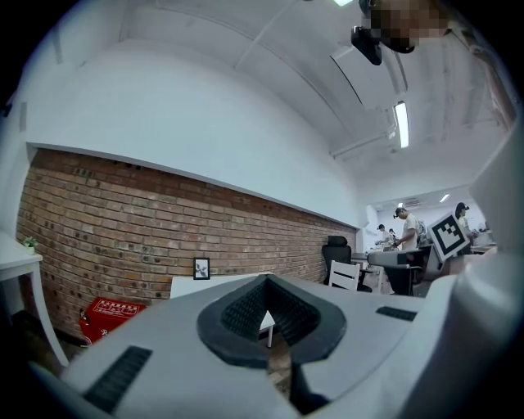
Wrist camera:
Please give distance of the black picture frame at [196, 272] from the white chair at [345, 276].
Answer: 131.6 cm
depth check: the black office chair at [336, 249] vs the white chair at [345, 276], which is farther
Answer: the black office chair
